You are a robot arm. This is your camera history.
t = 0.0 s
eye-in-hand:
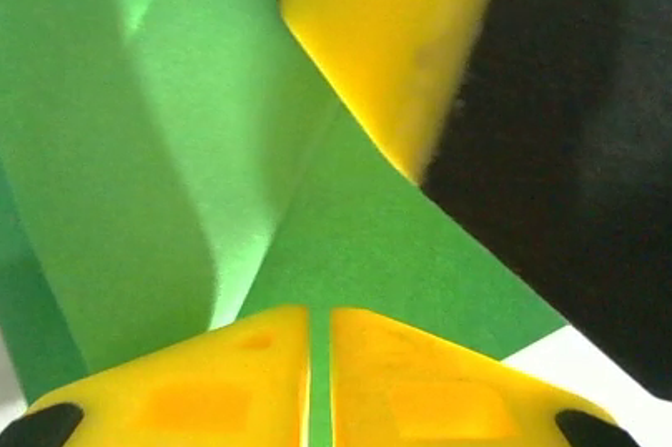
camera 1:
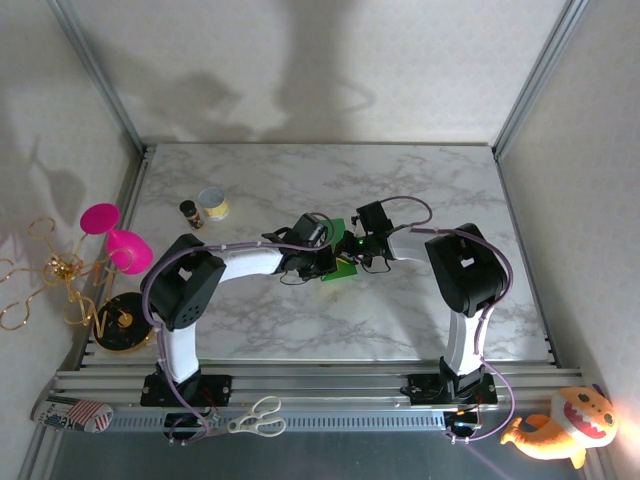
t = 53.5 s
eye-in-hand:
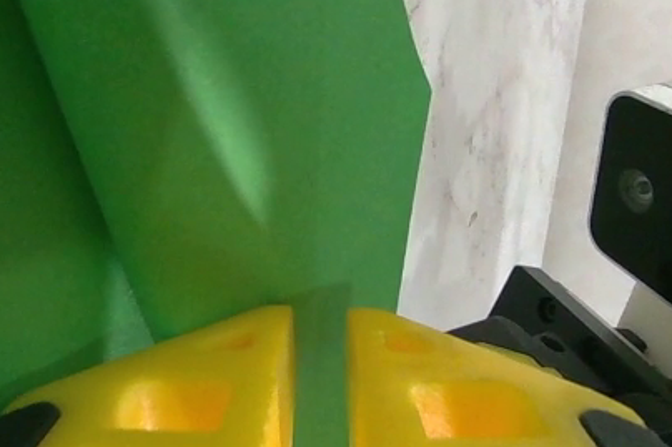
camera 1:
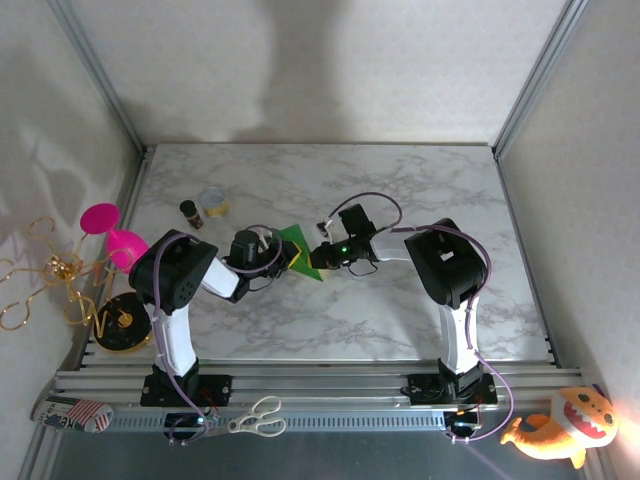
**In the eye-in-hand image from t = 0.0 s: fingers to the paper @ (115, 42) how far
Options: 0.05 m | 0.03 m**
0.05 m

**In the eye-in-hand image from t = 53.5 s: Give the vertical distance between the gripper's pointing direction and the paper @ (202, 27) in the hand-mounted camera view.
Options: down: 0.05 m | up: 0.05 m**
up: 0.05 m

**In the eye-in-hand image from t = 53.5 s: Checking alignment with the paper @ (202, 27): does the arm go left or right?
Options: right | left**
left

